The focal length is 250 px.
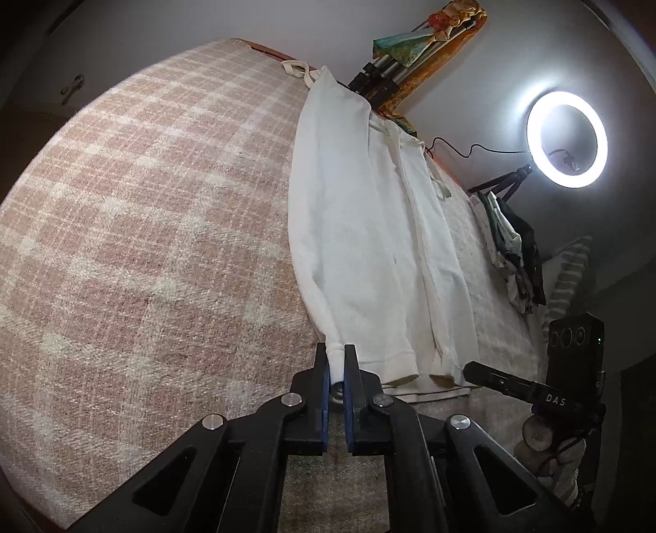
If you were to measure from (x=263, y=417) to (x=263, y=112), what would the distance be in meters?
0.247

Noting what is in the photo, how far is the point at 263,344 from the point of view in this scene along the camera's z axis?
0.119 metres

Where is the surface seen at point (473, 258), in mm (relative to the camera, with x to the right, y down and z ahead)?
(227, -41, 355)

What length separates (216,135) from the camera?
0.154m

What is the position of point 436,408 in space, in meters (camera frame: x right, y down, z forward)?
(0.085, 0.101, 0.173)

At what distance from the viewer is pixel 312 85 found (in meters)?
0.269

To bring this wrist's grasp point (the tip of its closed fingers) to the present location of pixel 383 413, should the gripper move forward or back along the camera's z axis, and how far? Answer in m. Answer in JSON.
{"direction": "back", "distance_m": 0.060}

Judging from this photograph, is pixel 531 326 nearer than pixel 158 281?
No

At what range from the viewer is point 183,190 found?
0.124 metres

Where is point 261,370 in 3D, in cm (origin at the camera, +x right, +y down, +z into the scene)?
(-3.3, 4.2, 11.3)

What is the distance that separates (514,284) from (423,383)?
15.41 inches

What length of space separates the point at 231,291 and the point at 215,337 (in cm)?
2.5

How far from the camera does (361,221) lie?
0.643 feet

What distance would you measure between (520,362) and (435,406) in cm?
32.5

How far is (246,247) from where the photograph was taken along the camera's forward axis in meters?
0.135

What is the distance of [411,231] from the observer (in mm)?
243

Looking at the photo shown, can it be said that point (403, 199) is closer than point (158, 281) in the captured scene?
No

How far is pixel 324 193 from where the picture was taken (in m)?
0.184

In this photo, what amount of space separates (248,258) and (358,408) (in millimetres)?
96

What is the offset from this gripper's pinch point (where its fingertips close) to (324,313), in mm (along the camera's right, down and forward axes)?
(-4, -19, 6)

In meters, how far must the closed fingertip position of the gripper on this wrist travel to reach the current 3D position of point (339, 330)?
0.015

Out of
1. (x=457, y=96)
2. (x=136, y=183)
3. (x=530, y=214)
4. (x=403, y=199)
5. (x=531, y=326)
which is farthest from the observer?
(x=530, y=214)

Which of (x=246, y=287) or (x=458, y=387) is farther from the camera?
(x=458, y=387)

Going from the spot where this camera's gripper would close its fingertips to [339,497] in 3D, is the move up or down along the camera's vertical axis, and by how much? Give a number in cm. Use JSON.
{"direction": "down", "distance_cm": 8.4}

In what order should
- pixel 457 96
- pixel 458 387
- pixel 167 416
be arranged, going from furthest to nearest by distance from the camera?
pixel 457 96 > pixel 458 387 > pixel 167 416

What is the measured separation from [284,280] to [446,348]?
14.6cm

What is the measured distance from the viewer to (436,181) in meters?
0.359
